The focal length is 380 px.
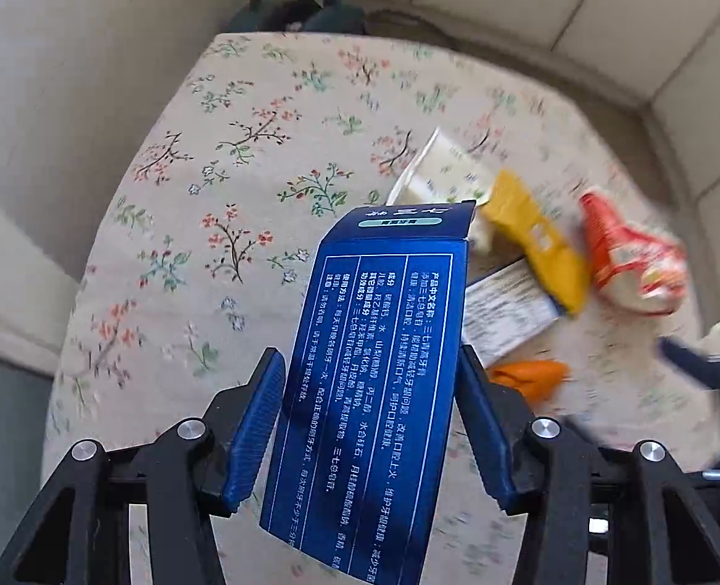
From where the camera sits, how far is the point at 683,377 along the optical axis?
29.1 cm

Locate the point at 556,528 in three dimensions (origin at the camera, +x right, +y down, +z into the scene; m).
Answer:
(0.032, 0.041, 0.049)

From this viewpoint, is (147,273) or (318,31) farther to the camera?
(318,31)

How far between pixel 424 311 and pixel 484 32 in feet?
3.295

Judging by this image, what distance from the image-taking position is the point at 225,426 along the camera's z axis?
0.264 feet

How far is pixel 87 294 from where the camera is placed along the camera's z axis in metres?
0.227

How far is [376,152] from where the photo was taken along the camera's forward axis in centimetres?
30.1

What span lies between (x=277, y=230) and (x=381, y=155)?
10.9 cm

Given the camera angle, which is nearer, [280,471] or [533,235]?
[280,471]

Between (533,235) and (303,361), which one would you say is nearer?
(303,361)

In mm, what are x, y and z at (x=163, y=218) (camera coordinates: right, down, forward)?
(-148, -53, 256)

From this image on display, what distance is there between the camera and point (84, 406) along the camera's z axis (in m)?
0.202

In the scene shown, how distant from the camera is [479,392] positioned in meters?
0.093

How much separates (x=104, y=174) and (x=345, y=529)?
0.526 m

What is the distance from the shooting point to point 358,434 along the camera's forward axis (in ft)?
0.338

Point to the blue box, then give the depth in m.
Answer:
[371,384], 0.109 m

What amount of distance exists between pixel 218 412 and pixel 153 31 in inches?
23.02

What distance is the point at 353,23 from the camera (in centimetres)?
65.5
